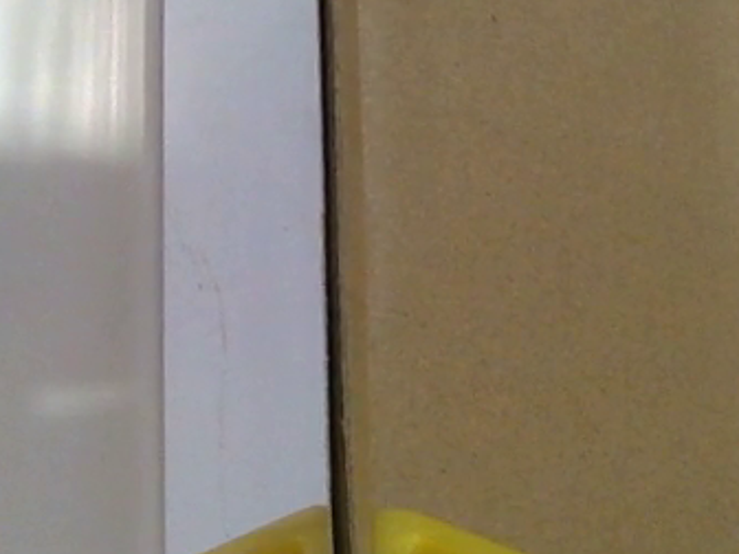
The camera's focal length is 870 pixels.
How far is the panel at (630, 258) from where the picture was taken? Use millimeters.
Somewhere near 164 millimeters.
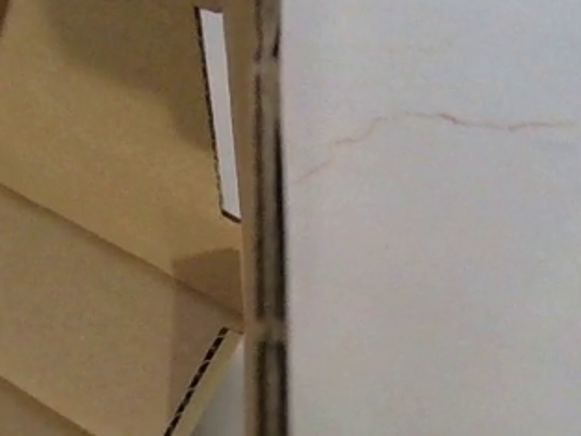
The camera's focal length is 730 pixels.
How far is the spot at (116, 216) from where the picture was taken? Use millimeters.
Somewhere near 214 millimeters.
